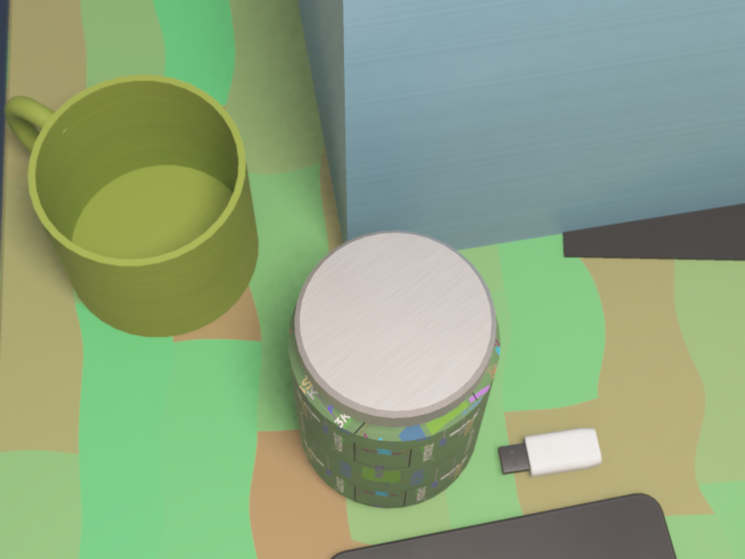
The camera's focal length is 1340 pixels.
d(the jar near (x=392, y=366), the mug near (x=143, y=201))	21.2 cm
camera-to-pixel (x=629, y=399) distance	61.1 cm
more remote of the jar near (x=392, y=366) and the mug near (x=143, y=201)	the mug
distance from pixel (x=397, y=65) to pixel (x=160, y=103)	15.7 cm
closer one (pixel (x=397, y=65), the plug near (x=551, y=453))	pixel (x=397, y=65)
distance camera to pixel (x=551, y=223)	63.1 cm
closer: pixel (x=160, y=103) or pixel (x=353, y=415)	pixel (x=353, y=415)
